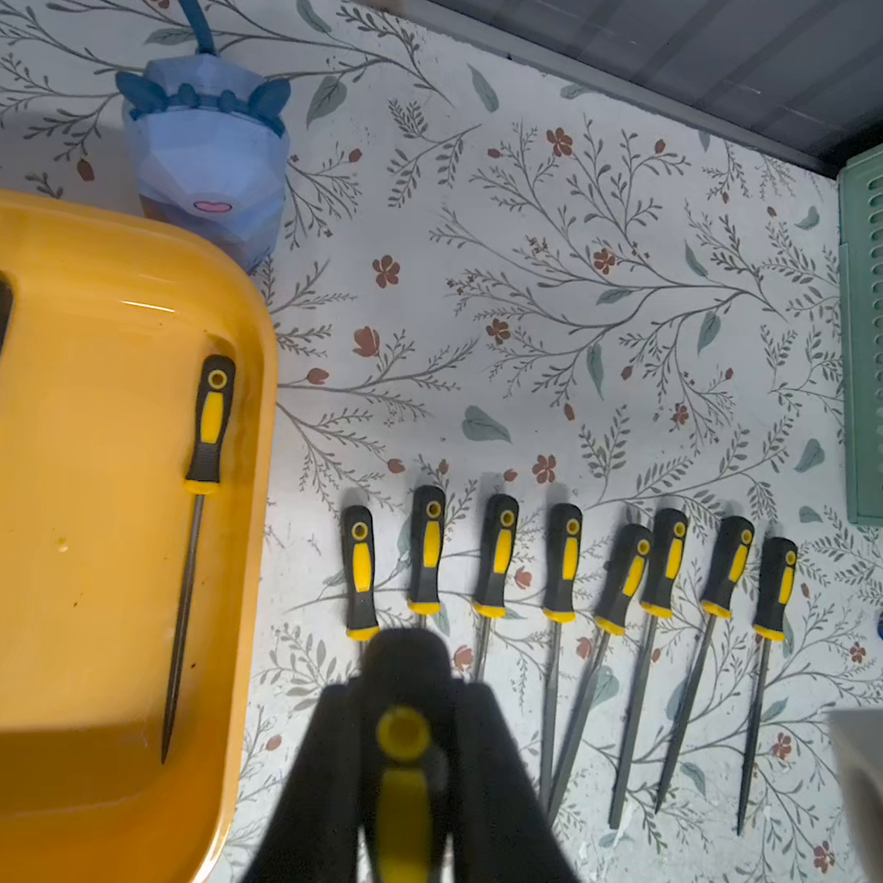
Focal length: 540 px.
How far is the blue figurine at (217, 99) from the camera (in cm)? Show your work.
Real span ≈ 5.3 cm
Opposite edges: (123, 97), (287, 101)
Span in pixels = √((287 − 123)² + (101 − 97)²) = 164 px
Distance = focal length × real span ÷ span in pixels = 540 × 5.3 ÷ 164 = 17.5 cm
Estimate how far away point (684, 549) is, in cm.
34.1
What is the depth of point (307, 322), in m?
0.283
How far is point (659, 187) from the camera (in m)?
0.362
